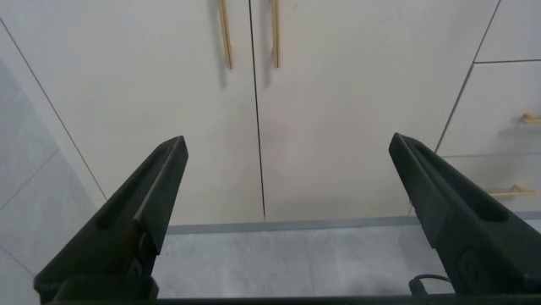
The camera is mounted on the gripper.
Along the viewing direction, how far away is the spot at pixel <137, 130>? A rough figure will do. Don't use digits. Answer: fifty-seven centimetres
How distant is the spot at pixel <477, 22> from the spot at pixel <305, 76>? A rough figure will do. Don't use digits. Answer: twenty-nine centimetres
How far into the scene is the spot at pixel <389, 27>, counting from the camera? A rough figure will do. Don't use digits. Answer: forty-five centimetres
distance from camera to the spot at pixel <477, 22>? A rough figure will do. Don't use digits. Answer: forty-five centimetres
